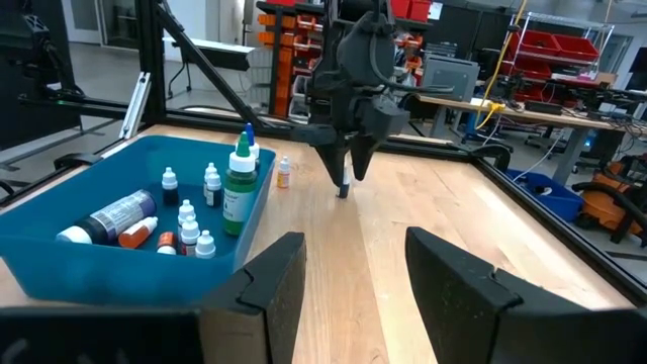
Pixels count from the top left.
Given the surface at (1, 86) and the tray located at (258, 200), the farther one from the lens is the surface at (1, 86).
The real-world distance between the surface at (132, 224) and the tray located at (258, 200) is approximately 4.9 inches.
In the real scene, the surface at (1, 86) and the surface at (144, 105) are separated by 97.9 inches, point to point.
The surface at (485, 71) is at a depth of 137.0 inches.
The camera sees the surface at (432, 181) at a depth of 24.5 inches.
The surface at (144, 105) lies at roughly 25.8 inches from the camera.
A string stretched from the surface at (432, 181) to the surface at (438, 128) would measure 82.4 inches.
